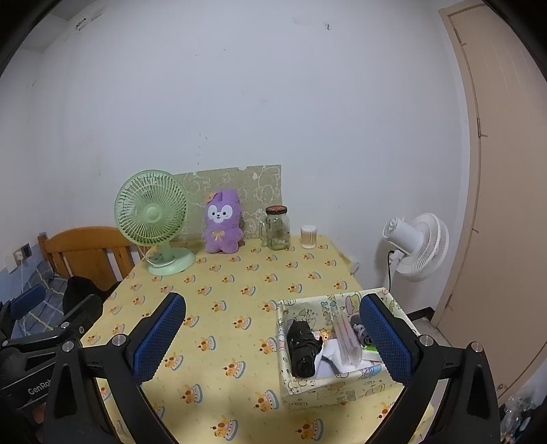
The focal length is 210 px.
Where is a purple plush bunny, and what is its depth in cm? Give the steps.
Location: (223, 233)
Edge pixels: (223, 190), (223, 251)
Size in the image = 251 − 190 = 61 px
Real size ≈ 22.1 cm
Depth = focal length × real size / size in the image = 210 × 22.1 / 61 = 76.1 cm
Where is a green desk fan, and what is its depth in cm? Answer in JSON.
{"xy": [150, 207], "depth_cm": 48.1}
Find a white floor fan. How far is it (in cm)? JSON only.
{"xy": [420, 242], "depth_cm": 66.6}
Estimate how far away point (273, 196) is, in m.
0.785
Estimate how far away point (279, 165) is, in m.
0.745
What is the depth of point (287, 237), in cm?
72.3
